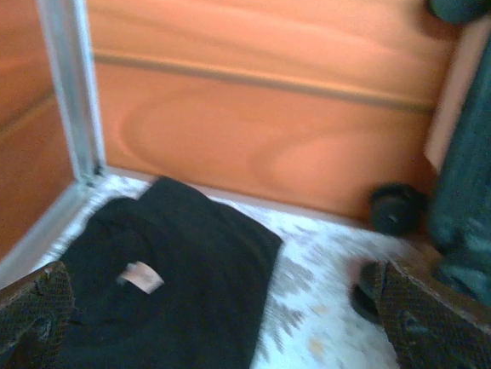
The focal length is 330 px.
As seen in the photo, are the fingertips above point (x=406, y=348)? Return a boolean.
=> True.
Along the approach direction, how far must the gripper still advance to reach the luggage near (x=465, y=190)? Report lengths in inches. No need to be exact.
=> Around 8 inches forward.
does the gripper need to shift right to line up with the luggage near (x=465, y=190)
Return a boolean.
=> true
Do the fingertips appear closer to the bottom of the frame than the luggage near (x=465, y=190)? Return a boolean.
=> True.
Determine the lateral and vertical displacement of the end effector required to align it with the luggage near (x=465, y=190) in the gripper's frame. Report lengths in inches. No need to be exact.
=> Move the gripper 9 inches right and 4 inches down.
